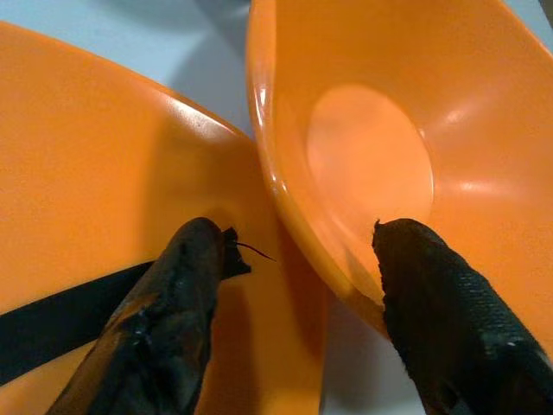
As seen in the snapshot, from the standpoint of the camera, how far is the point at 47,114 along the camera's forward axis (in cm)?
9.9

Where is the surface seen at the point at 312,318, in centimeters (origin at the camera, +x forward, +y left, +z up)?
(11.9, -1.3, -3.8)

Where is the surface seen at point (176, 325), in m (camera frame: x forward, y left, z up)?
(0.063, 0.018, -0.021)

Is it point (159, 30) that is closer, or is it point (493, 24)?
point (159, 30)

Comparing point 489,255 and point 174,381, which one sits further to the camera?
point 489,255

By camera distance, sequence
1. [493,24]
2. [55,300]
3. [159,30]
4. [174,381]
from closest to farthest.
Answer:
1. [174,381]
2. [55,300]
3. [159,30]
4. [493,24]

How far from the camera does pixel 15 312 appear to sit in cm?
8.6

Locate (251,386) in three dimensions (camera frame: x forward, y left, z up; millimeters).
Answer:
(102, 7, -52)

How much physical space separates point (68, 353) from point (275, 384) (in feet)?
0.187

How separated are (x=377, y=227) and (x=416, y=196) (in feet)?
0.284

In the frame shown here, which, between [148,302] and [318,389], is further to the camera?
[318,389]

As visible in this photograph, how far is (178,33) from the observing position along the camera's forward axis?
5.28 inches

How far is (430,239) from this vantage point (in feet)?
0.266

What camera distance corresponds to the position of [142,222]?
4.07 inches

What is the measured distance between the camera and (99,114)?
10.5 cm

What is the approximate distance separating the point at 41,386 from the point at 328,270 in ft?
0.241

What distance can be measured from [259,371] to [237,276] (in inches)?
1.13

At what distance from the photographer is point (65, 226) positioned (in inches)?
3.72

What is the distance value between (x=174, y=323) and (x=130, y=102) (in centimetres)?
7.5

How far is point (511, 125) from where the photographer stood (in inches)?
7.03

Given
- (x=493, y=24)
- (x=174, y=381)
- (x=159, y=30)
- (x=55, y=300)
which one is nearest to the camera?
(x=174, y=381)

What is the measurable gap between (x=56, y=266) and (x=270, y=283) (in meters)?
0.061

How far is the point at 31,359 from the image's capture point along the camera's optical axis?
85 millimetres
